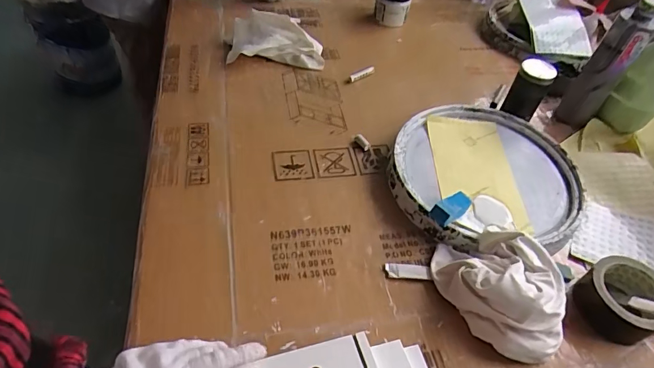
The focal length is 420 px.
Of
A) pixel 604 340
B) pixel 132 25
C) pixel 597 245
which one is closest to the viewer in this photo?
pixel 604 340

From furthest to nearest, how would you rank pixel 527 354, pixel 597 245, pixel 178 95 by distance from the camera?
pixel 178 95 > pixel 597 245 > pixel 527 354

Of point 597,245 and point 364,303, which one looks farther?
point 597,245

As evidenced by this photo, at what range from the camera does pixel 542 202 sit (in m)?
0.62

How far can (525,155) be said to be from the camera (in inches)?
26.36

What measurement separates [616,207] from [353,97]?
46.0cm

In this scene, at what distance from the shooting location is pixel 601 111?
0.71 meters

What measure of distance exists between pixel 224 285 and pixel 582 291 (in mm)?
459

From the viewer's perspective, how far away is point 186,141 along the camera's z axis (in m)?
0.66

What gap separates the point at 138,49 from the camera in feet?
3.30

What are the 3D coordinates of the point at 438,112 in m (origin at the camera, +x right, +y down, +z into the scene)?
(0.184, -0.117, 0.698)

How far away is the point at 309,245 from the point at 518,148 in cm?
37.5

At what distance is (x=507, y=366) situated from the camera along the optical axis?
1.606 feet

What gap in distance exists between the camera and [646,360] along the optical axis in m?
0.50

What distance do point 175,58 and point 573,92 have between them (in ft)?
2.32

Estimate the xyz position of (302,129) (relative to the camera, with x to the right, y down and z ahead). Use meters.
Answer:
(-0.041, -0.091, 0.708)

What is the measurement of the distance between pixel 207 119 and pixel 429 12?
562 millimetres

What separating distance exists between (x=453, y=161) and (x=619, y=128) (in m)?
0.30

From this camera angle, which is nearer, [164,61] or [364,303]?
[364,303]

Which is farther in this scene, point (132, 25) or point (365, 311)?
point (132, 25)

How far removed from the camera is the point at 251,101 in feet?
2.43

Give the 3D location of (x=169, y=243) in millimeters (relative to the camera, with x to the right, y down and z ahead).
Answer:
(-212, 80, 570)

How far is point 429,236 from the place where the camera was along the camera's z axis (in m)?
0.58
